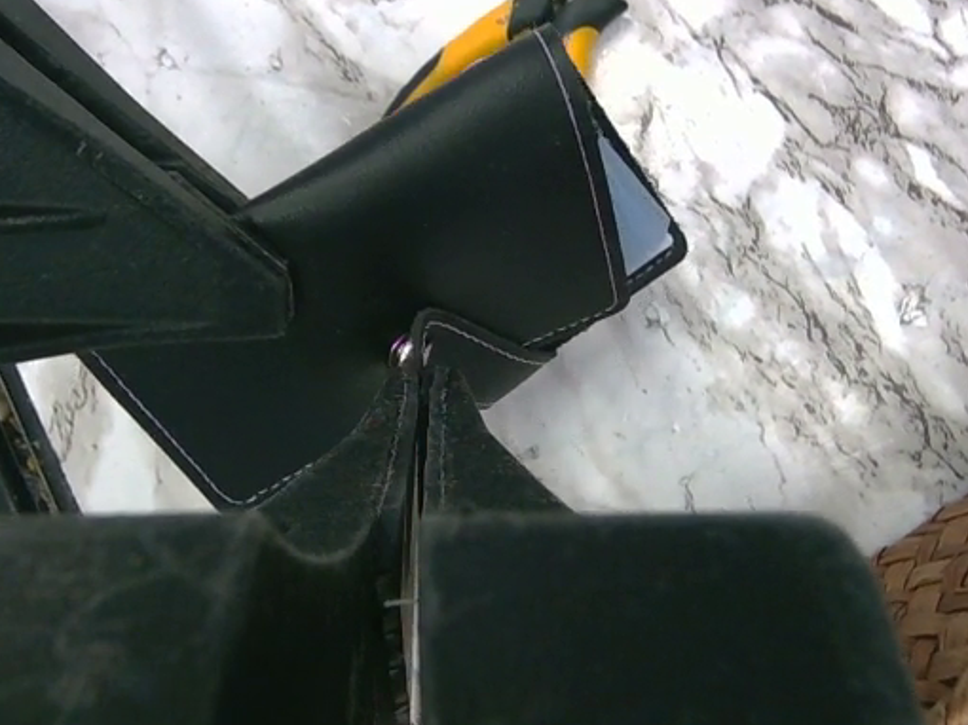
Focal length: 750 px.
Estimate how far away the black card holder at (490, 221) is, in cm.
14.7
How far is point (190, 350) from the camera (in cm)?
14.0
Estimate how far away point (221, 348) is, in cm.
14.1
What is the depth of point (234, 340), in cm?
13.4
